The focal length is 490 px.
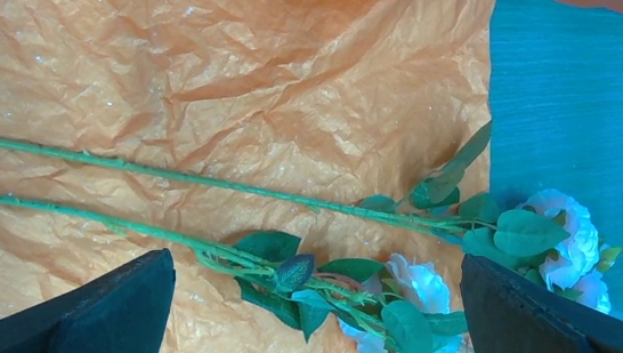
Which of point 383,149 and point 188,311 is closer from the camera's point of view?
point 188,311

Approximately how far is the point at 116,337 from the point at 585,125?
1.481 ft

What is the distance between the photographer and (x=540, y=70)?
414 mm

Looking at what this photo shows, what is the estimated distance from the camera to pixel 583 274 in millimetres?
353

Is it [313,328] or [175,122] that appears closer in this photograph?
[175,122]

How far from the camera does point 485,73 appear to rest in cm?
38.1

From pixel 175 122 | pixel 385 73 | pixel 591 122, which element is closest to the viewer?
pixel 175 122

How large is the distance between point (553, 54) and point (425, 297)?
0.820 ft

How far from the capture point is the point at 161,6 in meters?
0.29

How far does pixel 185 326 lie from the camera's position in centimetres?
30.1

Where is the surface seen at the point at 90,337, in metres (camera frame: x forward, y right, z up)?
(0.096, -0.043, -0.032)

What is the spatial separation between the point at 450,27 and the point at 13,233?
1.004ft

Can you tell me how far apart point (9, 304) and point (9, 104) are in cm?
10.5

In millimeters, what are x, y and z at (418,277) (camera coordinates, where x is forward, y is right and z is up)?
(318, 70, -66)

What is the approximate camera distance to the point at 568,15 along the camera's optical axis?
0.42m

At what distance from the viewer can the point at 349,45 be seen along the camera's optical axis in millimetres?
322

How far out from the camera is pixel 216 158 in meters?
0.30

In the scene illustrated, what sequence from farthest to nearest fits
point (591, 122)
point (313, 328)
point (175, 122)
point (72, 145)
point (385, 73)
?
point (591, 122) → point (385, 73) → point (313, 328) → point (175, 122) → point (72, 145)

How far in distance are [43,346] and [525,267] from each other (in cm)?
36.4

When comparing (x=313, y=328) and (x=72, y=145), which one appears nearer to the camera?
(x=72, y=145)

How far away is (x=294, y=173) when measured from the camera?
32.7cm

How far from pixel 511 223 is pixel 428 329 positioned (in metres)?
0.12

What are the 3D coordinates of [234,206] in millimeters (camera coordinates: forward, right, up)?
(310, -48, -19)
